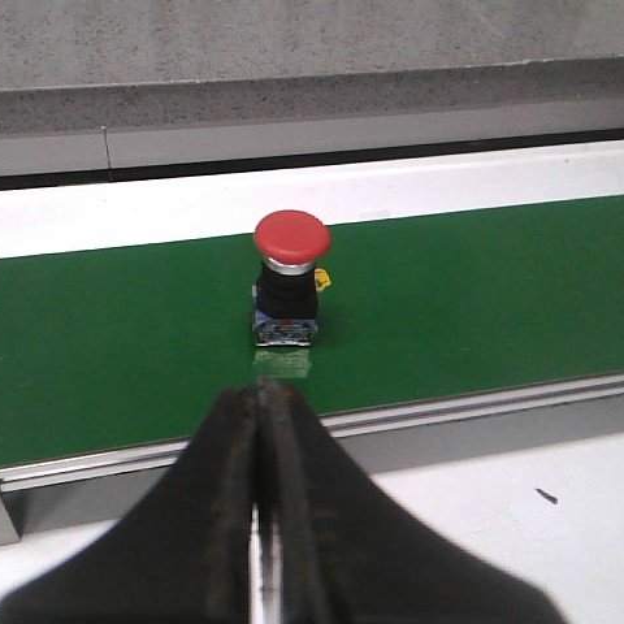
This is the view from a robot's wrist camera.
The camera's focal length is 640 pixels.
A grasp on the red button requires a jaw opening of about 37 millimetres.
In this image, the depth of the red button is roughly 312 millimetres.
